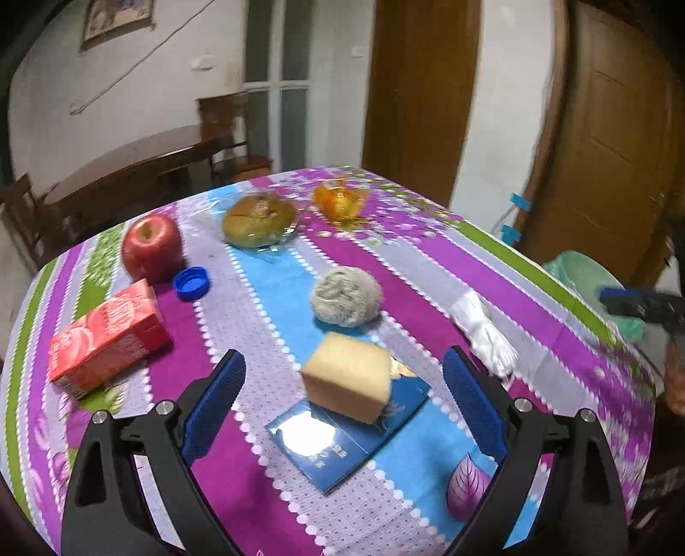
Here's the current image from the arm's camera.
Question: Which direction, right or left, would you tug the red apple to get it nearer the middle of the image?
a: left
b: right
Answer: b

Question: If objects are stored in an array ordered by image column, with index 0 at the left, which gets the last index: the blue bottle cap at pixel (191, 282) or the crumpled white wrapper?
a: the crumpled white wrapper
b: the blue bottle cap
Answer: a

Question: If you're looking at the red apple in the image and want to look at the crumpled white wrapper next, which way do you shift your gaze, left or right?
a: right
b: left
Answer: a

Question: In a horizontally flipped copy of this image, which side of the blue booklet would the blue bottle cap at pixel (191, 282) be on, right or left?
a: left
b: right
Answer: b

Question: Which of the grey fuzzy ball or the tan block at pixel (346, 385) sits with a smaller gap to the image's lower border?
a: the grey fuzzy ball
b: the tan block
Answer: b

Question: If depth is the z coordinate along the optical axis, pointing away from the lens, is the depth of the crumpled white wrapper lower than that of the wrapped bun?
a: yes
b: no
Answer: a

